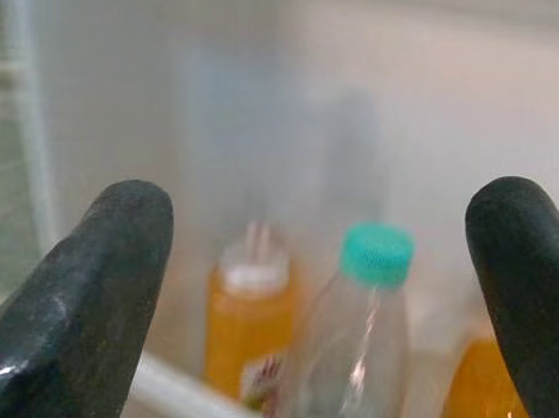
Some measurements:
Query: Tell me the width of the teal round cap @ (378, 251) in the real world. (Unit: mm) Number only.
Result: 27
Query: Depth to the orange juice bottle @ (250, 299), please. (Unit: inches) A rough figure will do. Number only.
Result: 9
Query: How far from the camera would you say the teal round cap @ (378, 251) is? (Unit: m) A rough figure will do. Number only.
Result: 0.19
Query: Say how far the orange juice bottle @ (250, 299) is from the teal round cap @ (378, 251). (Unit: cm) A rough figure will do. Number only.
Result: 7
